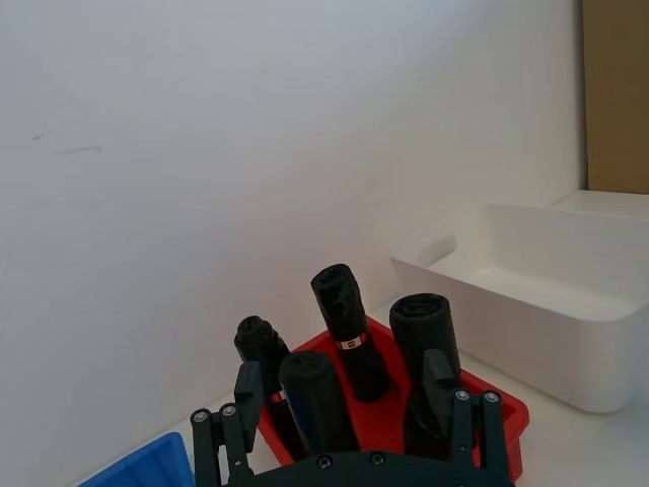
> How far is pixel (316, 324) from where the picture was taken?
about 23.3 inches
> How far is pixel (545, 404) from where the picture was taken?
about 15.2 inches
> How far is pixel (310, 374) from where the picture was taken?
about 10.7 inches
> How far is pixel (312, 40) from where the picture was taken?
about 20.2 inches
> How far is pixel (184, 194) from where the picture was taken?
about 18.5 inches
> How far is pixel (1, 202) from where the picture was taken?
about 15.3 inches
